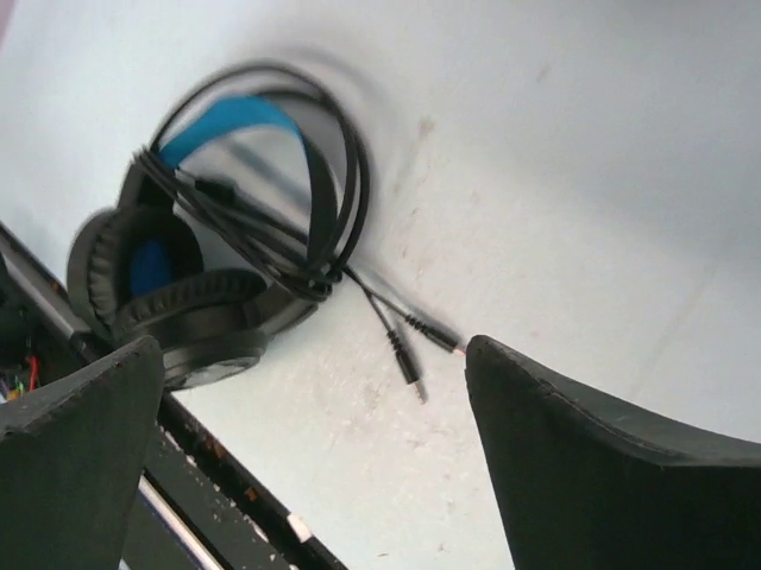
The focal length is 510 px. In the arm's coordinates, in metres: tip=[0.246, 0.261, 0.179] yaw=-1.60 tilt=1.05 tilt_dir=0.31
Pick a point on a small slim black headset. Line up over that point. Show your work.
Small slim black headset: at (224, 335)
Going straight down, the gripper lands at: (470, 334)
Offset right in the image ≈ -0.122 m
Offset up in the image ≈ 0.000 m
Image right, in the arm's axes = (cos(yaw), sin(yaw)) = (cos(-1.60), sin(-1.60)) = (-0.029, -1.000)
Image up, in the arm's axes = (-sin(yaw), cos(yaw)) = (1.000, -0.029)
Move = offset right * image right + offset up * image up = -0.122 * (-0.029, -1.000) + 0.000 * (1.000, -0.029) = (0.004, 0.122) m
New position = tip + move = (0.246, 0.261) + (0.004, 0.122) = (0.250, 0.383) m
Length of the move = sqrt(0.004^2 + 0.122^2) = 0.122 m
Already lined up (within 0.02 m)? 0.122 >= 0.02, so no
